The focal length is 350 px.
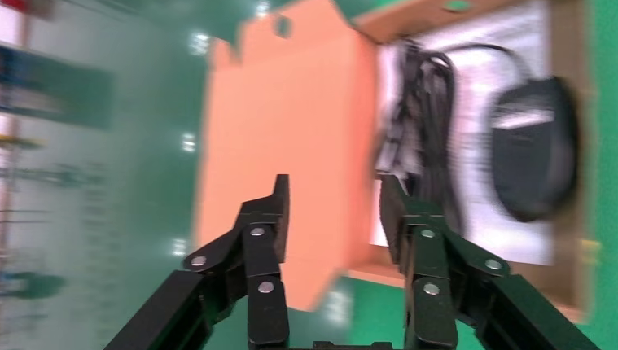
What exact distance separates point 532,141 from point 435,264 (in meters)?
0.225

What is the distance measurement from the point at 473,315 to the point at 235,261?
3.04 inches

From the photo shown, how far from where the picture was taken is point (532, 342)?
86 millimetres

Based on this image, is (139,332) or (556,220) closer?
(139,332)

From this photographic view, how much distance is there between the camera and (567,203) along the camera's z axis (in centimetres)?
27.1

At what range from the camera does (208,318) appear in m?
0.104

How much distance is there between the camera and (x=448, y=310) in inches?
3.41

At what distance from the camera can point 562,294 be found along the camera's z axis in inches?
10.67

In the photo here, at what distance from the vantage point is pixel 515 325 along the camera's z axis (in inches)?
3.61

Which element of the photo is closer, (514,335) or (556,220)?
(514,335)

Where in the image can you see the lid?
(295, 118)

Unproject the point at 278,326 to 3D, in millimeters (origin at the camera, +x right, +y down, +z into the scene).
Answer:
(-7, 36, 83)

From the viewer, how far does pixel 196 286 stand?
0.317 ft

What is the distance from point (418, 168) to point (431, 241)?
24.8cm

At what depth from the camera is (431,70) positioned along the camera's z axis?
348 millimetres

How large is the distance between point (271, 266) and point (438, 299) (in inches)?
1.79

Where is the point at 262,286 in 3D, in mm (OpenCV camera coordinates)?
(-12, 30, 93)
